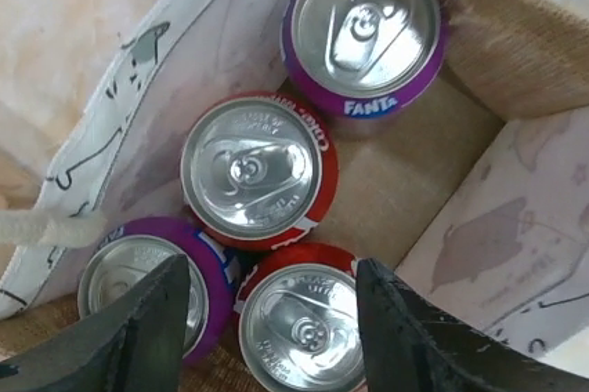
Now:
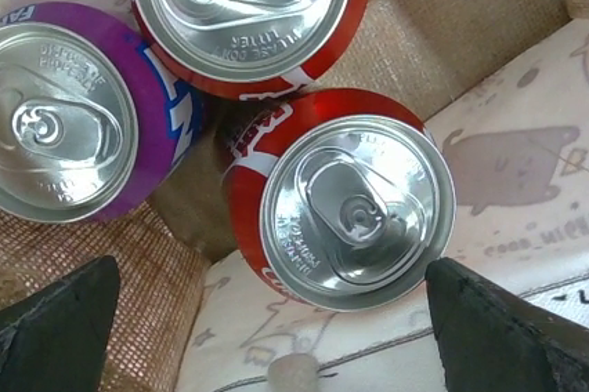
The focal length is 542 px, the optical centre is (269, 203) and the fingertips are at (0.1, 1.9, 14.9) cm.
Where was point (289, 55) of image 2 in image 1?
[296, 212]
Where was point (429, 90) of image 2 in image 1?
[423, 202]
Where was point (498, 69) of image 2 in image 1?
[468, 172]
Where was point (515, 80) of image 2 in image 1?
[479, 177]
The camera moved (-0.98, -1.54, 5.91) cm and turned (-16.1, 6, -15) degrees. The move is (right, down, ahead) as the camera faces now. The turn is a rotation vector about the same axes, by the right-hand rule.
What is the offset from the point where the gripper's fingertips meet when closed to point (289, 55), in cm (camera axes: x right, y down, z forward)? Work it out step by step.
In image 1: (296, 212)
Lens distortion: small
Corrected for the turn = (296, 212) rotated by (16.1, -6, 15) degrees = (257, 57)
Shift in x = 257 - 289 = -32 px
Pixels from centre = 257 - 269 = -12 px
Depth = (focal length * move right - pixels from centre * move ahead) / shift = (542 * (-0.98) - (-12) * 5.91) / (-32) = (-531.16 - (-70.92)) / (-32) = -460.24 / (-32) = 14.4 cm
Right of the camera = (x - centre x) * depth / focal length = (289 - 269) * 14.4 / 542 = 0.5 cm
Down from the camera = (y - centre y) * depth / focal length = (55 - 203) * 14.4 / 542 = -3.9 cm
From the fingertips = (right, down, depth) - fingertips = (0.5, -3.9, 14.4) - (0.1, 1.9, 14.9) = (0.4, -5.8, -0.5) cm
Would the fingertips close on that exact spot? no
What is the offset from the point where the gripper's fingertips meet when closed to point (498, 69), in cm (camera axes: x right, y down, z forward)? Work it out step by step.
In image 1: (468, 172)
Lens distortion: small
Corrected for the turn = (468, 172) rotated by (16.1, -6, 15) degrees = (434, 65)
Shift in x = 434 - 498 = -64 px
Pixels from centre = 434 - 269 = 165 px
Depth = (focal length * move right - pixels from centre * move ahead) / shift = (542 * (-0.98) - 165 * 5.91) / (-64) = (-531.16 - 975.15) / (-64) = -1506.31 / (-64) = 23.5 cm
Right of the camera = (x - centre x) * depth / focal length = (498 - 269) * 23.5 / 542 = 9.9 cm
Down from the camera = (y - centre y) * depth / focal length = (69 - 203) * 23.5 / 542 = -5.8 cm
From the fingertips = (right, down, depth) - fingertips = (9.9, -5.8, 23.5) - (0.1, 1.9, 14.9) = (9.8, -7.7, 8.6) cm
Would the fingertips close on that exact spot? no
